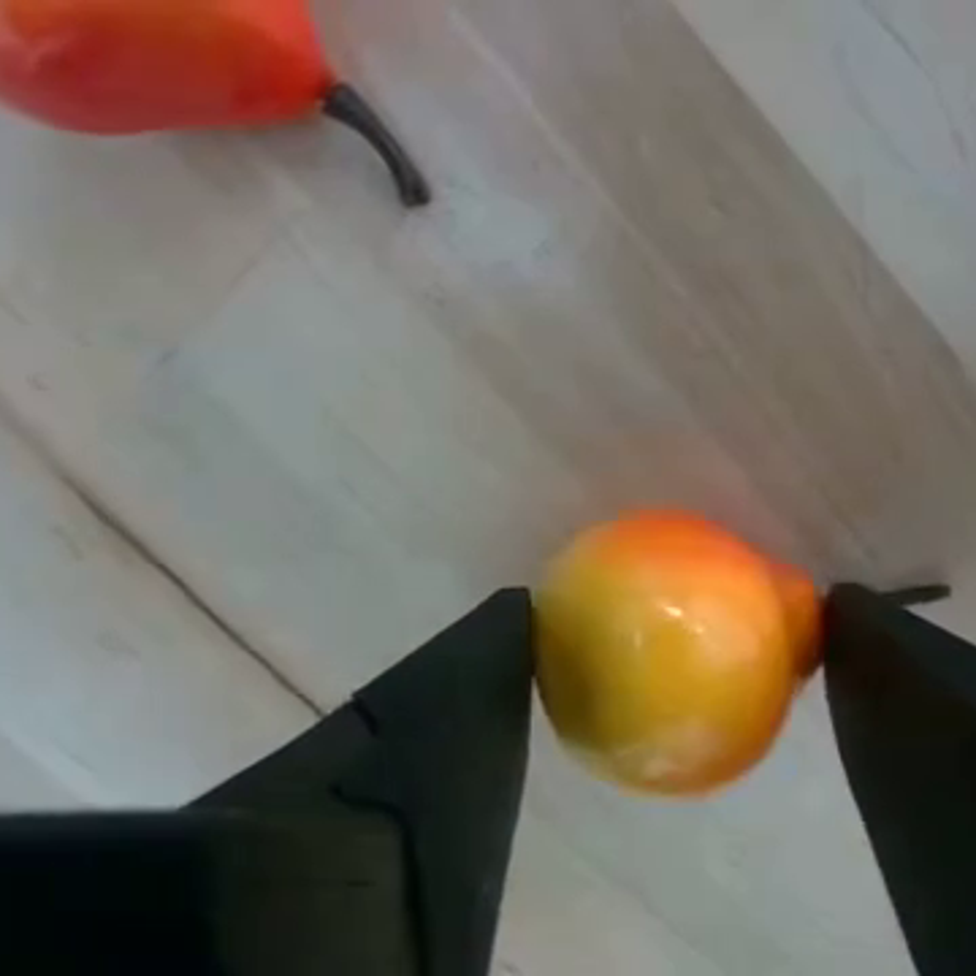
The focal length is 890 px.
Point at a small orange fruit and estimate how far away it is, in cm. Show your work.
Position in the image: (668, 652)
Endpoints: (538, 584), (785, 719)
Size in the image = sqrt((785 - 538)^2 + (719 - 584)^2) = 281 px
True size ≈ 3.1 cm
Depth = focal length * true size / size in the image = 890 * 3.1 / 281 = 9.8 cm
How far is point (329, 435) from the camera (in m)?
0.109
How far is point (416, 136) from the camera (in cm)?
9.8
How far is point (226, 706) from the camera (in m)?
0.123
